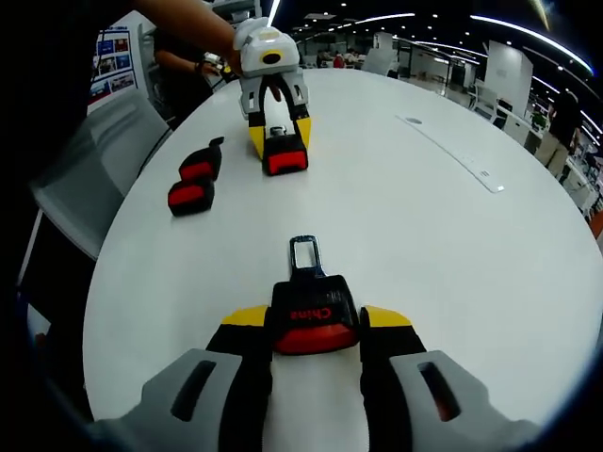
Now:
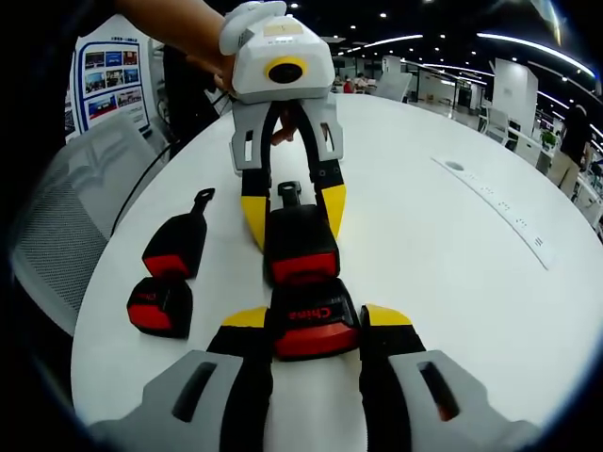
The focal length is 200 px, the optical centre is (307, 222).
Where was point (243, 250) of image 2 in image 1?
[248, 163]
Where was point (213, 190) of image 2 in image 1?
[223, 138]
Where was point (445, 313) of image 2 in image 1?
[382, 191]
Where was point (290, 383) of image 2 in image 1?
[277, 220]
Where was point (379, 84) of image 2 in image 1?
[366, 59]
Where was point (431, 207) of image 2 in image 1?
[383, 141]
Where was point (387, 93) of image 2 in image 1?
[376, 68]
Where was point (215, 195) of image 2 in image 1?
[224, 140]
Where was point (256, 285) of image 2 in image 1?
[257, 178]
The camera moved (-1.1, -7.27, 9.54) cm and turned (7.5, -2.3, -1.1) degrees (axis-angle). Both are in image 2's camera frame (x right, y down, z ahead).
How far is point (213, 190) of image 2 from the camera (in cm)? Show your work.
Match in image 1: (223, 138)
Lens distortion: too large to triangulate
Depth ~ 25.4 cm
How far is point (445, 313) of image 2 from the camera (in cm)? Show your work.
Match in image 1: (382, 191)
Lens distortion: too large to triangulate
Depth ~ 11.0 cm
